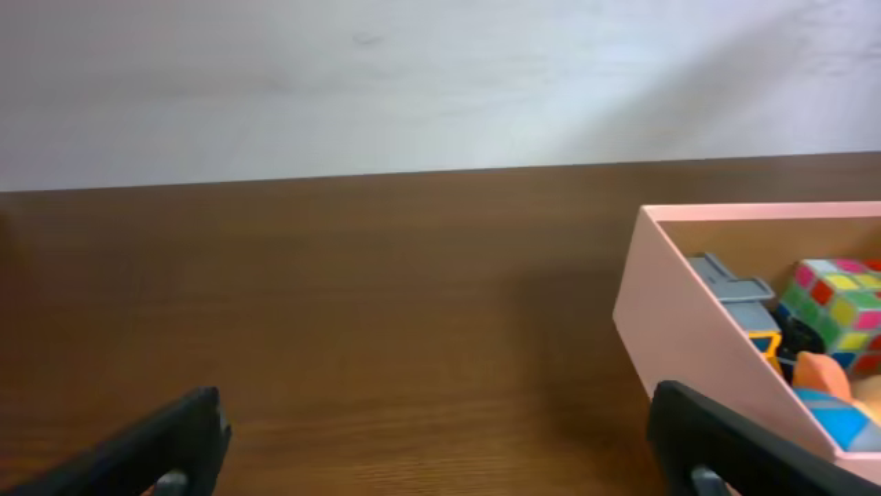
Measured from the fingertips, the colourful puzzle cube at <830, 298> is thirty-three centimetres away.
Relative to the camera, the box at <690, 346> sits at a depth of twenty-five centimetres.
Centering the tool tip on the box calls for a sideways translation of fourteen centimetres right.
